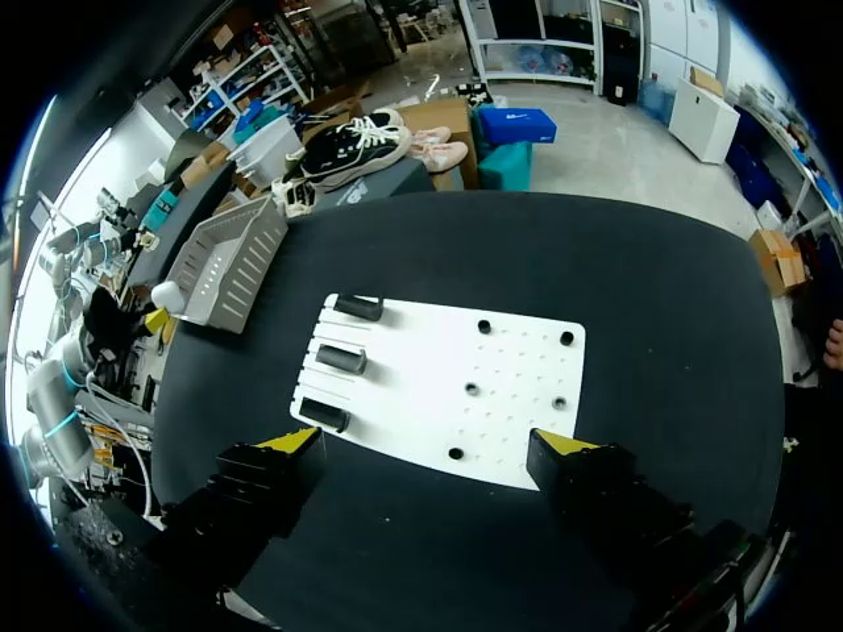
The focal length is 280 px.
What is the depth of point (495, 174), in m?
0.976
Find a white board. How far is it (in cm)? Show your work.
Pixel: (448, 382)
Edge pixels: (426, 467), (449, 306)
Apparent size = √((449 - 426)² + (467 - 306)²) = 163 px
Physical size ≈ 16.0 cm
Depth = focal length × physical size / apparent size = 280 × 16.0 / 163 = 27.5 cm
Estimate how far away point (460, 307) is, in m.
0.290
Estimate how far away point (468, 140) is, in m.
0.861
